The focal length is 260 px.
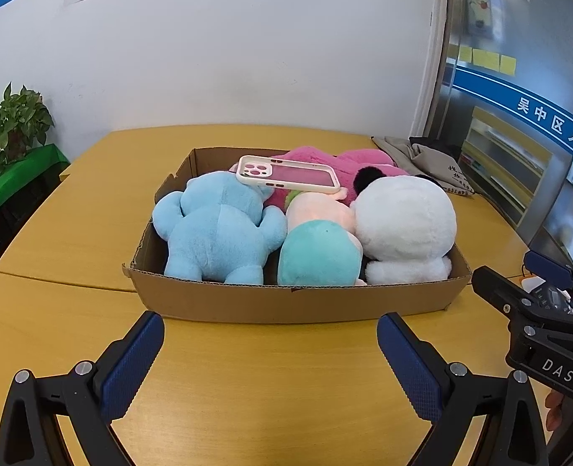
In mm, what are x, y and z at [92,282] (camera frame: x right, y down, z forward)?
(-294, 74, 304)

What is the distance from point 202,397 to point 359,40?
111.6 cm

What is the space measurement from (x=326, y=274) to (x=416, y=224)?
0.416ft

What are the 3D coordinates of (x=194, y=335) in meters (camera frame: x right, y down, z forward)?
(-0.110, 0.124, 0.279)

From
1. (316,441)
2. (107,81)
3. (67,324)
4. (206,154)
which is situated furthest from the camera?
(107,81)

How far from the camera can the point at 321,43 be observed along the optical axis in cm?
75.8

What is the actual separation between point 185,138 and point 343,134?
61.3cm

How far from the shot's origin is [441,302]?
322mm

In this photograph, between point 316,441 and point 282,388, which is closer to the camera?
point 316,441

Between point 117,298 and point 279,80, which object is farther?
point 279,80

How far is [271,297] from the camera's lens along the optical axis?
257 millimetres

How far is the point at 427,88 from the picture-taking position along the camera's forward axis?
0.88 metres

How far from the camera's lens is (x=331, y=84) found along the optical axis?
2.846 ft

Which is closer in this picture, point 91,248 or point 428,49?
point 91,248

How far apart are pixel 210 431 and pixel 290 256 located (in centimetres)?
21.4

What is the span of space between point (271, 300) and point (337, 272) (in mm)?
76

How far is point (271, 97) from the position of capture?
0.88 m

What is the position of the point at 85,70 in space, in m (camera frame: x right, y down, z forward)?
(-0.802, -0.673, 0.642)

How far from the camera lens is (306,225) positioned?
308mm

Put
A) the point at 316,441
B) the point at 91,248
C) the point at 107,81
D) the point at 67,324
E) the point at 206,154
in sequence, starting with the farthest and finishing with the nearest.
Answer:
the point at 107,81 → the point at 206,154 → the point at 91,248 → the point at 67,324 → the point at 316,441

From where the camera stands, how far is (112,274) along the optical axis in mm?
324

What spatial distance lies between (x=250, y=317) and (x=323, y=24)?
975mm

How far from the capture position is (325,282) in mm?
269
